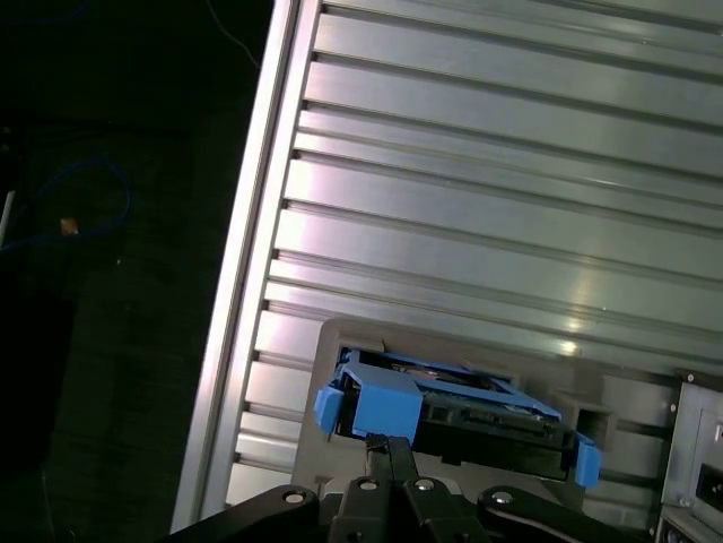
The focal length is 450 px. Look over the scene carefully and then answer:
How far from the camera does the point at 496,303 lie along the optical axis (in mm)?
344

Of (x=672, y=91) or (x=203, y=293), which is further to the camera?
(x=203, y=293)

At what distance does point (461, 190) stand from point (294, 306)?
158 mm

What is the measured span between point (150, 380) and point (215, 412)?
93.7 cm

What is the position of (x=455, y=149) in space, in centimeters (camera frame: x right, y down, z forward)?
(7.3, -9.9, 34.8)

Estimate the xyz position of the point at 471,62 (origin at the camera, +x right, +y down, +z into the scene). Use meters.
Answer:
(0.086, -0.169, 0.349)

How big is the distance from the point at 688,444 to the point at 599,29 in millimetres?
322

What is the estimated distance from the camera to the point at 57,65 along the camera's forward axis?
120.4 cm

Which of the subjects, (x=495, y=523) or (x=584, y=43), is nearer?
(x=495, y=523)

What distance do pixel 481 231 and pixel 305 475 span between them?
0.23 m

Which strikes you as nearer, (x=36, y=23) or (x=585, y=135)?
(x=585, y=135)

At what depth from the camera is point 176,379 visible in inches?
45.67

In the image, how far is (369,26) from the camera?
1.153 ft

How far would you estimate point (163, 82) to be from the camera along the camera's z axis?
1.20m

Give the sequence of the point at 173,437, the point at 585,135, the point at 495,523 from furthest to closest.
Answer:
the point at 173,437
the point at 585,135
the point at 495,523

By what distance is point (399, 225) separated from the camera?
0.35 metres

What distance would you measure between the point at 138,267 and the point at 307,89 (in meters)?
1.00

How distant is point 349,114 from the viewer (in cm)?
35.1

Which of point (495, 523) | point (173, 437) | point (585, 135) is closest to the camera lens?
point (495, 523)

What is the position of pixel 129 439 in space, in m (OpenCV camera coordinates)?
(-0.608, 0.423, 1.157)

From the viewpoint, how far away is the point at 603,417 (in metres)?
0.30

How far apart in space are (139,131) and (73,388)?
27.50 inches

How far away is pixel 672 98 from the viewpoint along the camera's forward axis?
0.35 metres
